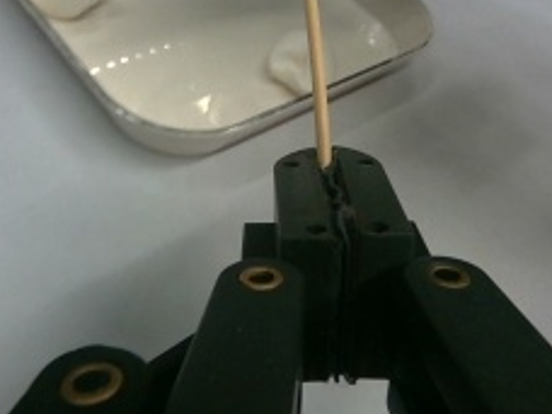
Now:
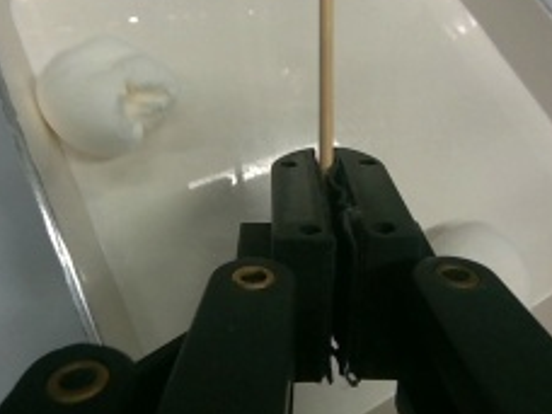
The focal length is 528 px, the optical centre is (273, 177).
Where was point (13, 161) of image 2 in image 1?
[13, 28]
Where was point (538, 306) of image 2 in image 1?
[348, 74]
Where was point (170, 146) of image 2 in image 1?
[108, 14]
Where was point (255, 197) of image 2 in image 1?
[164, 34]
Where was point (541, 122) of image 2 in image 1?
out of view
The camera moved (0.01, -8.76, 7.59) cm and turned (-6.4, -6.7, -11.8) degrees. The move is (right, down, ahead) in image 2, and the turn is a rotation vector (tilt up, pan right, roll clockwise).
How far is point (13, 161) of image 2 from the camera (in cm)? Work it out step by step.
Same point in image 1: (13, 28)
Lens distortion: small
Corrected for the turn = (13, 28) rotated by (6.4, 6.7, 11.8) degrees = (117, -74)
Shift in y = -74 − 161 = -235 px
Pixels from centre = -74 − 177 = -251 px
Depth = (focal length × move down − pixels from centre × move ahead) ÷ shift = (528 × (-8.76) − (-251) × 7.59) ÷ (-235) = (-4625.28 − (-1905.09)) ÷ (-235) = -2720.19 ÷ (-235) = 11.6 cm
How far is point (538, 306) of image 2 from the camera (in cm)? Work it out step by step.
Same point in image 1: (348, 74)
Lens distortion: small
Corrected for the turn = (348, 74) rotated by (6.4, 6.7, 11.8) degrees = (442, 33)
Shift in y = 33 − 306 = -273 px
Pixels from centre = 33 − 177 = -144 px
Depth = (focal length × move down − pixels from centre × move ahead) ÷ shift = (528 × (-8.76) − (-144) × 7.59) ÷ (-273) = (-4625.28 − (-1092.96)) ÷ (-273) = -3532.32 ÷ (-273) = 12.9 cm
